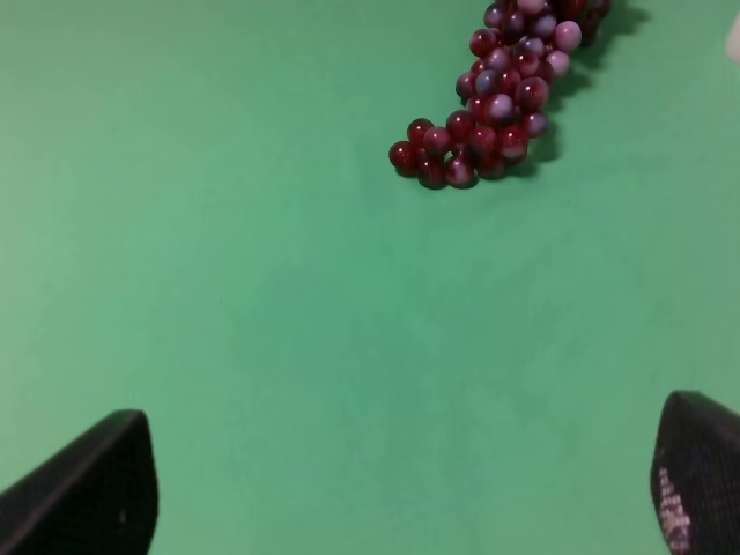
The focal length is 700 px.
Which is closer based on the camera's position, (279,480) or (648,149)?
(279,480)

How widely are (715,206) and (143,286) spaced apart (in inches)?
13.58

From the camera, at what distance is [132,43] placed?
0.550 metres

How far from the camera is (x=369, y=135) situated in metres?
0.482

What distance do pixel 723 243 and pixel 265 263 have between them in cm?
26.8

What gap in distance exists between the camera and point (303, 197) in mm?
447

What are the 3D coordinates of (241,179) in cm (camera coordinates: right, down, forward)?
(-8.1, -6.1, 45.8)

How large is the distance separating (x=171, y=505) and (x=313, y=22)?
1.292ft

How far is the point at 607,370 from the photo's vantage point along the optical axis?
0.362 metres

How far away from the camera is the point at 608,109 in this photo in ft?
1.616

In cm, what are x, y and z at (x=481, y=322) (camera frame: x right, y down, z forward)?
(6.3, 2.6, 38.3)

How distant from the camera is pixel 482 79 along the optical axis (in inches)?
17.79

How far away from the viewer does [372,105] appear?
501 mm

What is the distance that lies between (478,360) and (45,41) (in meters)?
0.427

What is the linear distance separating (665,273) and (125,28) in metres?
0.441

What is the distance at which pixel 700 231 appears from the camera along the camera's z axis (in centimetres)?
42.0

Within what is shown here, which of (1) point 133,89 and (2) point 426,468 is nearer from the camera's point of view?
(2) point 426,468

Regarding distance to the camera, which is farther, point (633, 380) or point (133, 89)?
point (133, 89)

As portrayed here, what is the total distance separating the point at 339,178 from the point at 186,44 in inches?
7.55

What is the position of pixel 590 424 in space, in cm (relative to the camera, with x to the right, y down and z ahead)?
(10.9, 7.3, 34.3)

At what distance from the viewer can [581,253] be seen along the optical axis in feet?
1.352
